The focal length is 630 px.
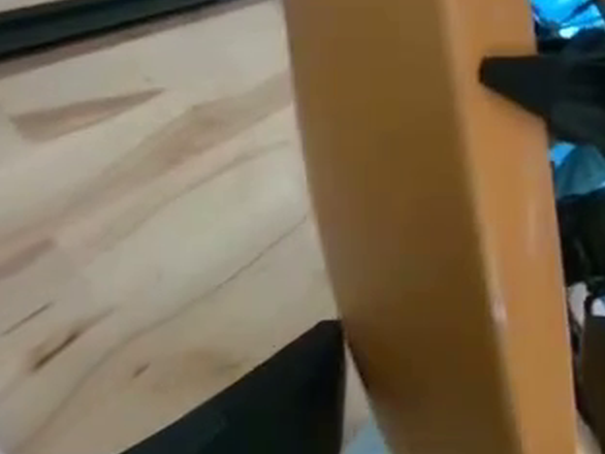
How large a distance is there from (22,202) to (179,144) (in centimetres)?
11.3

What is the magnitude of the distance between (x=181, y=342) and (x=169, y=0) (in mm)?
247

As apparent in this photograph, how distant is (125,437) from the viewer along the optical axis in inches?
13.39

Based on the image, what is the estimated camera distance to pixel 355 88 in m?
0.091

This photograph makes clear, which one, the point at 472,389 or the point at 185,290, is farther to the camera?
the point at 185,290

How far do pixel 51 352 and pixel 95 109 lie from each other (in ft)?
0.503

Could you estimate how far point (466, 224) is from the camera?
8.7cm

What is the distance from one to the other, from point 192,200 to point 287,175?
9.1cm

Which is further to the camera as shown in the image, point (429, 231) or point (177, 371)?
point (177, 371)

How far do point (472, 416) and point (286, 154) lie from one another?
41.7cm

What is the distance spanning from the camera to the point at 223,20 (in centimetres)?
51.7

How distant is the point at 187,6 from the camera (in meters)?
0.491

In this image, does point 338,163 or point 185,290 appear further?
point 185,290

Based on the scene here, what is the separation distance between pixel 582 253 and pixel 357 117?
532mm

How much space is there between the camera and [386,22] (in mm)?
87

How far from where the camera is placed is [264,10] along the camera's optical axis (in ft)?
1.822

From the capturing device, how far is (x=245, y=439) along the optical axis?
66mm

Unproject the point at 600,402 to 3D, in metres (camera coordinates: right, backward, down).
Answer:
(0.045, -0.090, 0.027)

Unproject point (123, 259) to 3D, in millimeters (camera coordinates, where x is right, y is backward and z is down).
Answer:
(-101, -382, 19)

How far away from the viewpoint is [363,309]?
10.3cm

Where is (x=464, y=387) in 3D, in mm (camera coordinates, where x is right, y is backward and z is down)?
(25, -95, 25)
